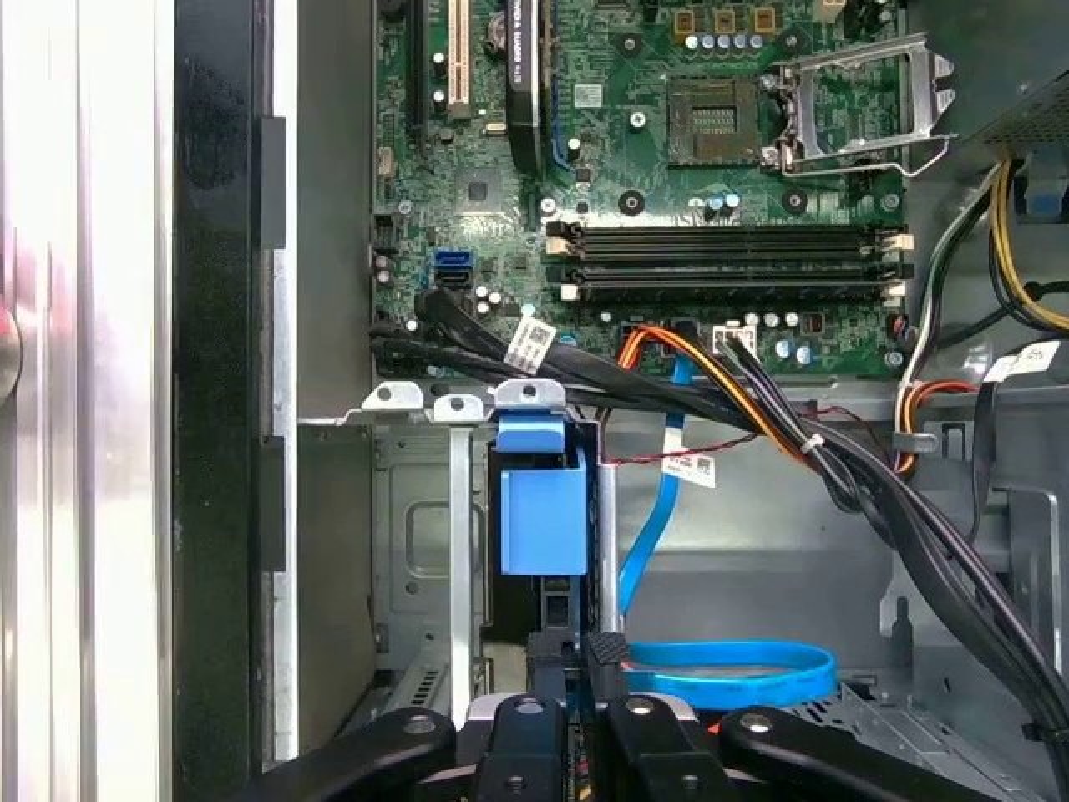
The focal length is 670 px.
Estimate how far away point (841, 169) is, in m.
0.290
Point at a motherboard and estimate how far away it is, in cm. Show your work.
Position in the image: (668, 151)
Edges: (376, 188), (902, 188)
Span in pixels = 902 - 376 = 526 px
Actual span ≈ 24.2 cm
Distance from the camera = focal length × actual span / span in pixels = 670 × 24.2 / 526 = 30.8 cm
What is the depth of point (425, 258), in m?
0.307
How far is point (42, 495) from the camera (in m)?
0.332
